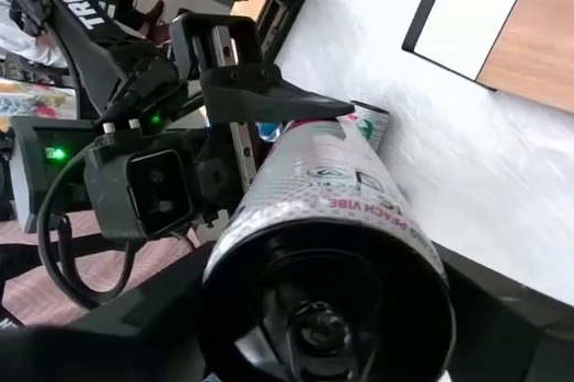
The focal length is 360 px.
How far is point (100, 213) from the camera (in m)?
0.21
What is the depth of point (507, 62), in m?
0.34
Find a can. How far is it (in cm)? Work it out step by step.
Pixel: (324, 266)
Edges: (210, 256), (437, 256)
Apparent span = 437 − 210 = 227 px
Physical span ≈ 4.4 cm
Distance from the camera = focal length × physical span / apparent span = 360 × 4.4 / 227 = 7.0 cm
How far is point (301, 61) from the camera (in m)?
0.60
